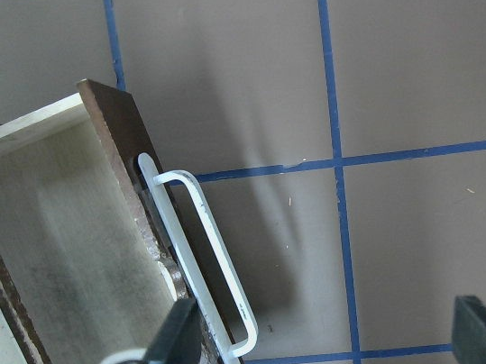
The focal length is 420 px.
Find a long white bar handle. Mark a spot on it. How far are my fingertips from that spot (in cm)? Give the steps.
Where the fingertips would meet: pixel (326, 306), depth ≈ 15.9 cm
Long white bar handle: pixel (229, 350), depth ≈ 36.0 cm
Forward = object depth - fingertip depth = 36.0 - 15.9 = 20.1 cm
Right of the fingertips ≈ -6.8 cm
Down from the fingertips ≈ 8.6 cm
Distance = √(forward² + right² + down²) = √(20.1² + (-6.8)² + 8.6²) = 22.9 cm
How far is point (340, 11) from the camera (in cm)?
45.6
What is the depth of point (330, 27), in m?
0.46
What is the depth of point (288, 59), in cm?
46.7
